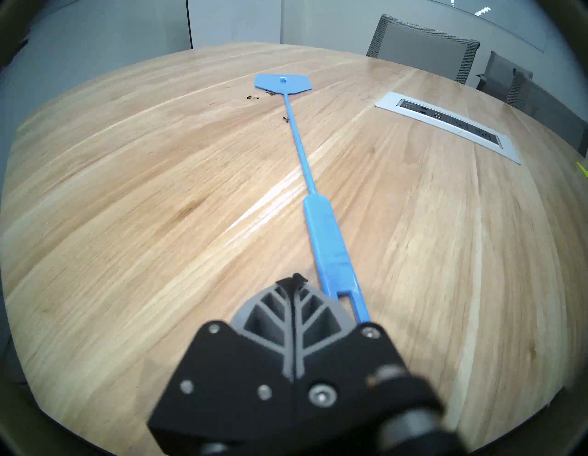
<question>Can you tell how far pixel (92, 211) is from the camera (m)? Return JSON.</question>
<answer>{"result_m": 0.159}</answer>
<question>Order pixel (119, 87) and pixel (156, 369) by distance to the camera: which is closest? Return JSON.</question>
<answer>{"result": "pixel (156, 369)"}</answer>
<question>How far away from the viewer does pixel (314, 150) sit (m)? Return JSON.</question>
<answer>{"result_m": 0.234}</answer>
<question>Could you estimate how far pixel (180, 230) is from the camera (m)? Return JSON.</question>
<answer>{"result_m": 0.151}</answer>
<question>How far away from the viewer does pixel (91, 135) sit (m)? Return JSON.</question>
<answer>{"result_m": 0.250}</answer>
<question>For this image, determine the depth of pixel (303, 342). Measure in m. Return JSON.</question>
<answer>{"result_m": 0.073}</answer>
